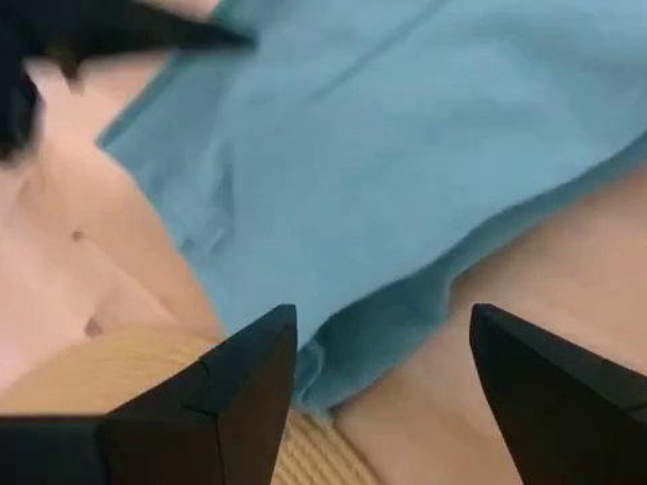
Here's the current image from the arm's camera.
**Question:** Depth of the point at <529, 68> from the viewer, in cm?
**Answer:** 17.7 cm

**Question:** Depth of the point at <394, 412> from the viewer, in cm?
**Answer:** 16.6 cm

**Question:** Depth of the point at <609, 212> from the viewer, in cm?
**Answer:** 15.2 cm

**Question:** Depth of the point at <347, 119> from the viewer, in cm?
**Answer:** 21.5 cm

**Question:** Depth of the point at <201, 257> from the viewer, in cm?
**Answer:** 23.5 cm

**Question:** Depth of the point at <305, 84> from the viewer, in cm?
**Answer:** 23.4 cm

